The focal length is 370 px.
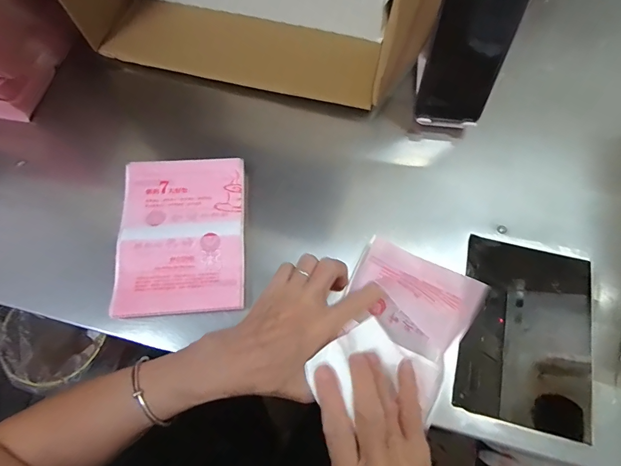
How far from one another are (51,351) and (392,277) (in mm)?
833

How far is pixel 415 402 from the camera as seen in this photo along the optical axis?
0.956ft

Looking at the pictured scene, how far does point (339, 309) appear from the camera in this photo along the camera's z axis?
32.0 cm

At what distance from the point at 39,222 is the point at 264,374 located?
0.788 metres

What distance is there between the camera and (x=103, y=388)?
30.8 cm

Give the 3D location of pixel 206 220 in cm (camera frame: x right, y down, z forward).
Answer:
(-10.8, -1.3, 38.0)

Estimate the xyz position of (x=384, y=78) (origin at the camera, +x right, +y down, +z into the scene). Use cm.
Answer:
(8.0, -16.8, 39.8)

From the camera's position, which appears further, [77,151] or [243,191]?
[77,151]

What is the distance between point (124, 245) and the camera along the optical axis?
36.1 centimetres

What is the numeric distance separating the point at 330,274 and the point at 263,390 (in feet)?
0.365

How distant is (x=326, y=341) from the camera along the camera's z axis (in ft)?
1.014

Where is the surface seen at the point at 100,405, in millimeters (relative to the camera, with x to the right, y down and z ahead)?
(-173, 142, 302)

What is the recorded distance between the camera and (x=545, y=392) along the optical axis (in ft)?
1.507

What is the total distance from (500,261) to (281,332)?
0.374m

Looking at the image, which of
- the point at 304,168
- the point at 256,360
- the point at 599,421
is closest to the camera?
the point at 256,360

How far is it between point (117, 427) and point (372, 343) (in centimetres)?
22.5

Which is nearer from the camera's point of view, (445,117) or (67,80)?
(445,117)

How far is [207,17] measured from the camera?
479 millimetres

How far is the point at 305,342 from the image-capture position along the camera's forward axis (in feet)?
0.990

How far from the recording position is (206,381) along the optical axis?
0.287 meters

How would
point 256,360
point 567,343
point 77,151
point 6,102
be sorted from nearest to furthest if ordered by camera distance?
point 256,360
point 6,102
point 567,343
point 77,151

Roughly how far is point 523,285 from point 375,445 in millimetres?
360

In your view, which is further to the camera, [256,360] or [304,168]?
[304,168]
